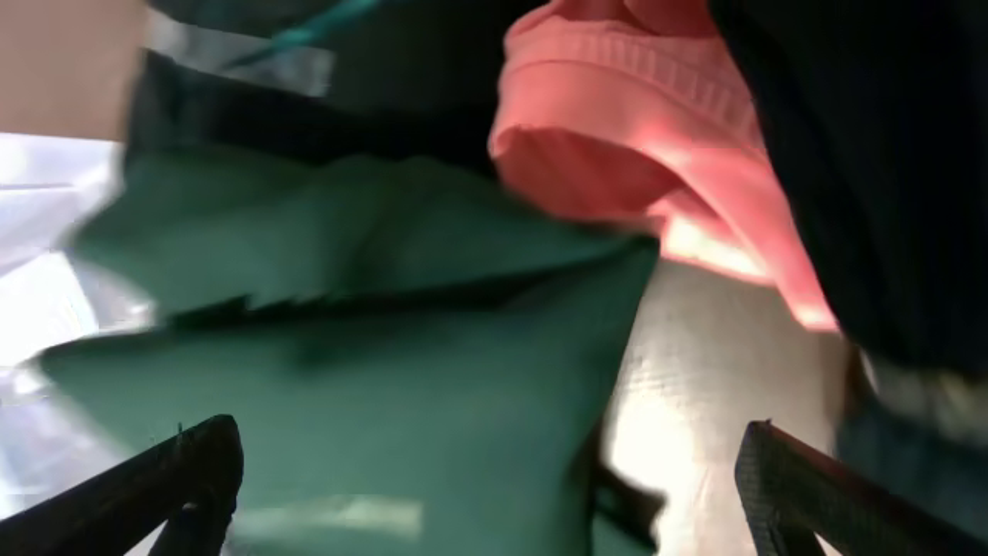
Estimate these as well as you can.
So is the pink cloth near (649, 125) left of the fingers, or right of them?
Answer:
Right
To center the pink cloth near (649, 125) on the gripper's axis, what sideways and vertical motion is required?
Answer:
38 mm to the right, then 54 mm up
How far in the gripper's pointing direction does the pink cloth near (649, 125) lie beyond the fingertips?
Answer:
Around 53 mm
